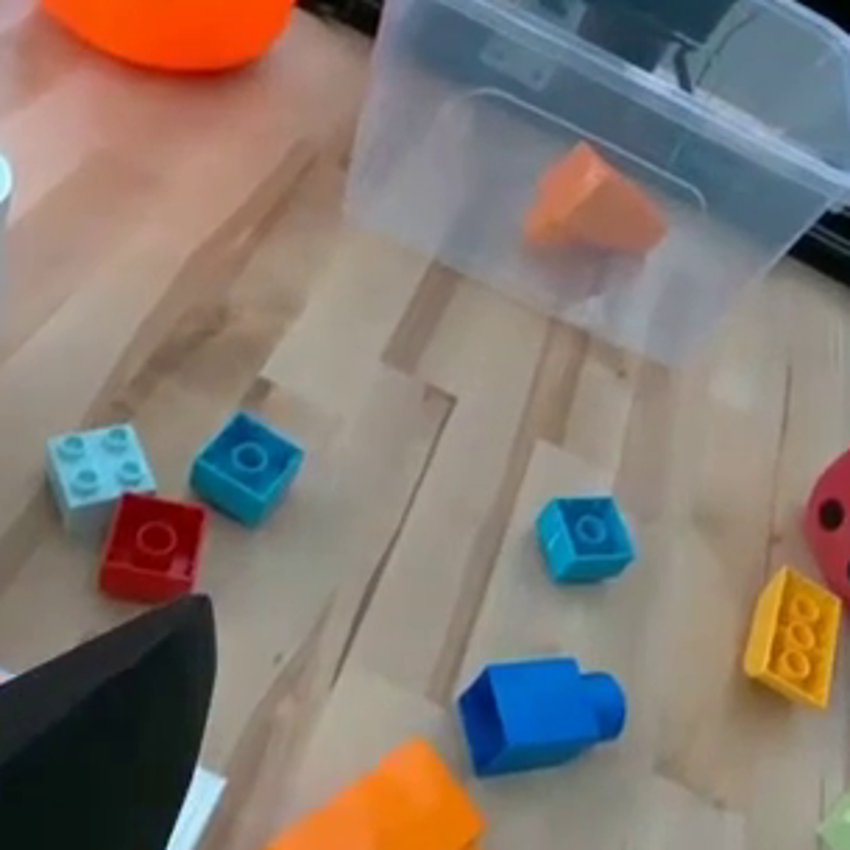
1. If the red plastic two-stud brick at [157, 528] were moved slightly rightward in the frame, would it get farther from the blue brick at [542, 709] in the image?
No.
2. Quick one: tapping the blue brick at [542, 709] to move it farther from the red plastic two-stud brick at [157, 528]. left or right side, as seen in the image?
Left.
